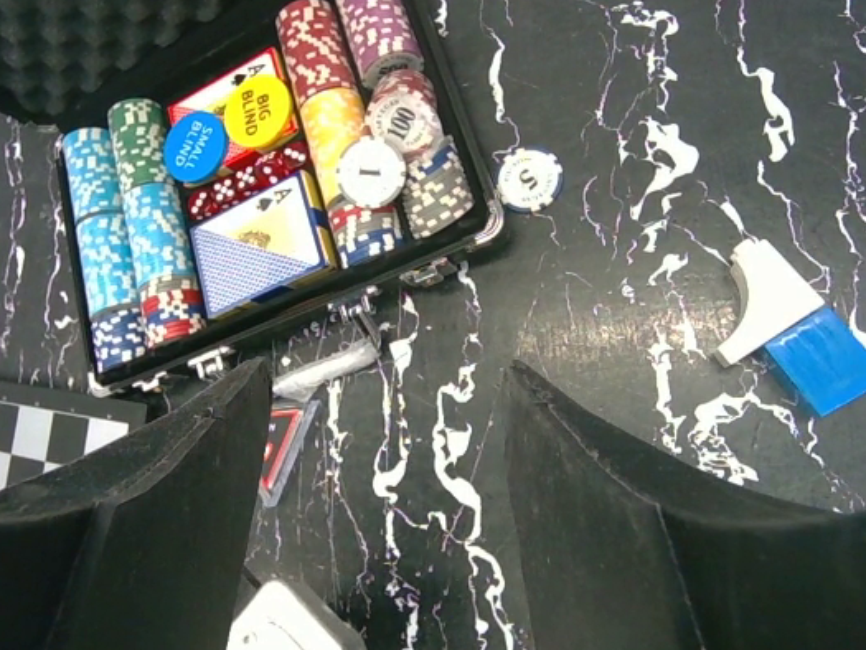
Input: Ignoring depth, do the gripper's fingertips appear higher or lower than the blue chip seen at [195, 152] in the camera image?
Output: Lower
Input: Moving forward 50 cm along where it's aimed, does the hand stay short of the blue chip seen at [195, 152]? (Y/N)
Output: N
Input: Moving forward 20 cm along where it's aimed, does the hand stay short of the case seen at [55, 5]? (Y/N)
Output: Y
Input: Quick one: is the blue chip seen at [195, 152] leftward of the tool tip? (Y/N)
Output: Y
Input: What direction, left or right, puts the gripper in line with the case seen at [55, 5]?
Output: Left
